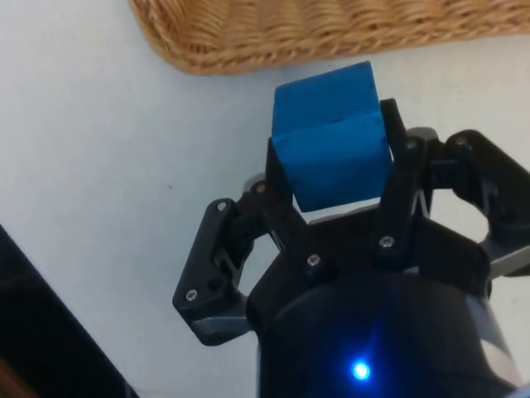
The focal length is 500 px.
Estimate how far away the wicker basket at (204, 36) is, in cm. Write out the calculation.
Real span ≈ 18.2 cm
Edge pixels: (146, 37), (482, 37)
Span in the image = 482 − 146 = 336 px
Depth = focal length × real span ÷ span in the image = 500 × 18.2 ÷ 336 = 27.1 cm
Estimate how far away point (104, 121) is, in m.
0.395
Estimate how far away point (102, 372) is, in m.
0.680
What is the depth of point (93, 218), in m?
0.461
